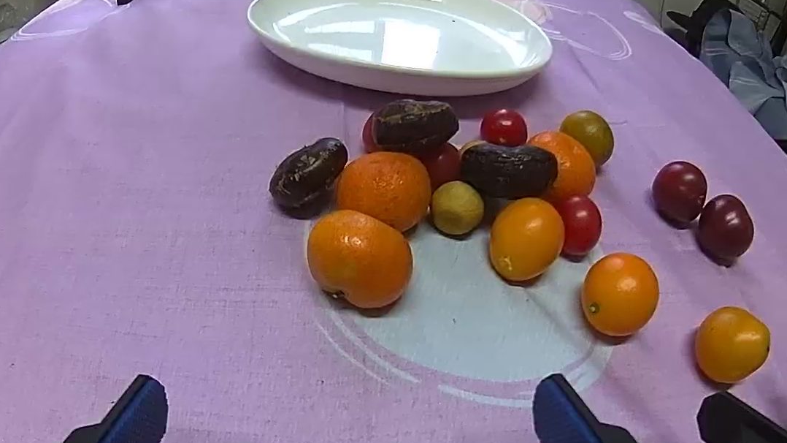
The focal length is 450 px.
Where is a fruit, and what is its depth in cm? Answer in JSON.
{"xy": [357, 257], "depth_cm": 16.7}
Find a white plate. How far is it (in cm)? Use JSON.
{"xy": [382, 33], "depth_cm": 37.0}
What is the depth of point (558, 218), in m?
0.19
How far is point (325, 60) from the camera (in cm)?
26.3
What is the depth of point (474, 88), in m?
0.27
